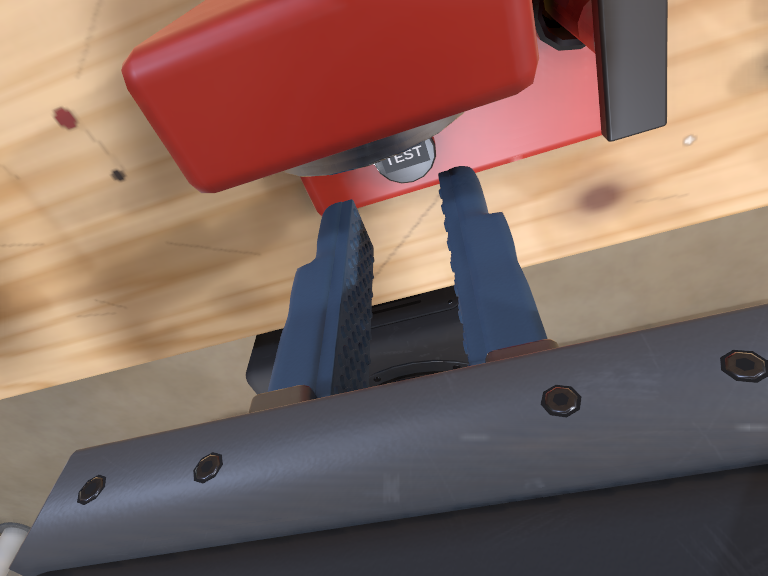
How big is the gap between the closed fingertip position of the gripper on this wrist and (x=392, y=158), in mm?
38

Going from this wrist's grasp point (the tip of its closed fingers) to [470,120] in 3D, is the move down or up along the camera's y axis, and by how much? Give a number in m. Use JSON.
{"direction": "up", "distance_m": 0.038}

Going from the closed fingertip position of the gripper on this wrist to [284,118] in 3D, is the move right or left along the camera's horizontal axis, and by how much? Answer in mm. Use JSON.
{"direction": "left", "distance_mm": 28}

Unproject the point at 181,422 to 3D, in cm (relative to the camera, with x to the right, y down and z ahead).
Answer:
(-77.4, 51.4, 186.7)

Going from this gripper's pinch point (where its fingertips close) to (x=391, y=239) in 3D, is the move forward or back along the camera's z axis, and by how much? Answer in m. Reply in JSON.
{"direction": "forward", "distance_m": 0.086}

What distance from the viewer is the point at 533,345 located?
8.3 cm

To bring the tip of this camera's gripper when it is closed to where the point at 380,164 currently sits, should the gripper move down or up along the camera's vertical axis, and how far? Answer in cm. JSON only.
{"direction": "up", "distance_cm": 2.3}

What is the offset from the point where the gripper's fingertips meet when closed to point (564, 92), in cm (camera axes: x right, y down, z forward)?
(5.8, -4.6, 2.1)

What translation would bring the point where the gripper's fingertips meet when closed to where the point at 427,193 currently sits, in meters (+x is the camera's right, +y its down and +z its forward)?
(0.014, -0.019, 0.070)

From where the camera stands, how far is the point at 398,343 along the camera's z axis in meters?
0.362

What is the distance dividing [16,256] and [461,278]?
0.247m

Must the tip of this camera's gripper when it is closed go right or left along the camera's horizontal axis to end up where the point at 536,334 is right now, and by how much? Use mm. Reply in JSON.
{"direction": "right", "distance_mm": 21}

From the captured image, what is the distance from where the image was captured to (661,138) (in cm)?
20.5

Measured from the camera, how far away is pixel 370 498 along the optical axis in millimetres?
59

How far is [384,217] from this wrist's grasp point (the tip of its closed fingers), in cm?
7.9

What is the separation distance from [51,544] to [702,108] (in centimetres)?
24.3

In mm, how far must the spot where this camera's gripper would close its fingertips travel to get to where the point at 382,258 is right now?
94

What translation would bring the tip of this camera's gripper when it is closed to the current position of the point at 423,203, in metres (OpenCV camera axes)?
(0.012, -0.015, 0.073)

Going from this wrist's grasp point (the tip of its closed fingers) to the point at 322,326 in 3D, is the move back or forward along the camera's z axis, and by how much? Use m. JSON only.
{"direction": "back", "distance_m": 0.046}

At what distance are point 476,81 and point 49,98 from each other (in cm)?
18.4
